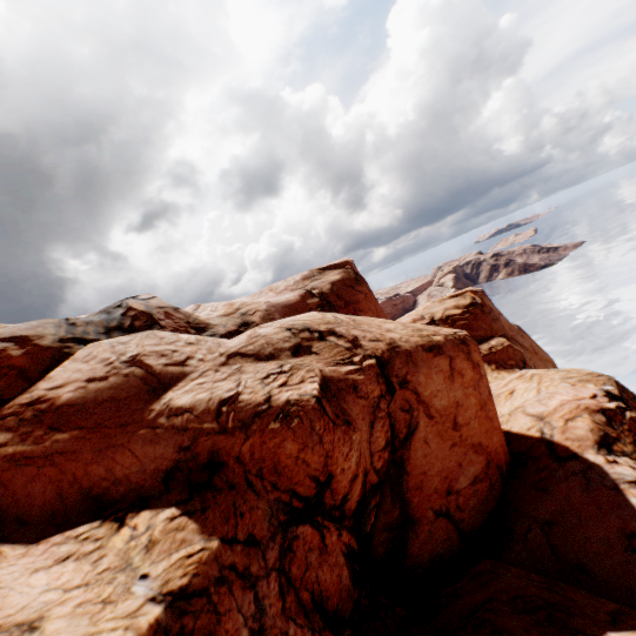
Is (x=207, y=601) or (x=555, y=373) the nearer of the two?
(x=207, y=601)

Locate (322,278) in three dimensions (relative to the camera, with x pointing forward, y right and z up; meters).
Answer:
(27.20, 0.36, 2.84)

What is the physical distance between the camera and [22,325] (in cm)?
1724

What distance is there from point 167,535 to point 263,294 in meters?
18.1

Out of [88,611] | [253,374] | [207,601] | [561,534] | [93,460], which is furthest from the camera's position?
[561,534]

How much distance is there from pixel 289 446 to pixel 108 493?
5793mm

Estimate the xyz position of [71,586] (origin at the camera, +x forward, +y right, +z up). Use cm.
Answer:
(886, -571, -623)

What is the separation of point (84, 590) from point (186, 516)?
289 cm

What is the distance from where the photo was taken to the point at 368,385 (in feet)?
49.3

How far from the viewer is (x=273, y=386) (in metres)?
14.1

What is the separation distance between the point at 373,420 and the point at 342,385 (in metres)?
1.83

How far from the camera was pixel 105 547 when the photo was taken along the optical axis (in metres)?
10.1

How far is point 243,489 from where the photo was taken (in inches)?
479

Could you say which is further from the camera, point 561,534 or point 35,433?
point 561,534

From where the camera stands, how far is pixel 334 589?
11.6 meters

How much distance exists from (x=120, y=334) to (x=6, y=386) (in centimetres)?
463

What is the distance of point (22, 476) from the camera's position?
11.8 m

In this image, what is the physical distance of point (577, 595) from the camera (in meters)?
12.3

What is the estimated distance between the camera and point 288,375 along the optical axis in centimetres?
1465

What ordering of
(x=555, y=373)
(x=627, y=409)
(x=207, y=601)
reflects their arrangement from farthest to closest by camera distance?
1. (x=555, y=373)
2. (x=627, y=409)
3. (x=207, y=601)

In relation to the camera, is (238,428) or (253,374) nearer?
(238,428)

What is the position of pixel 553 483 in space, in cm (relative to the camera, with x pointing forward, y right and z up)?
(1783, 1125, -796)

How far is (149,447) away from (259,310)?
11100 millimetres
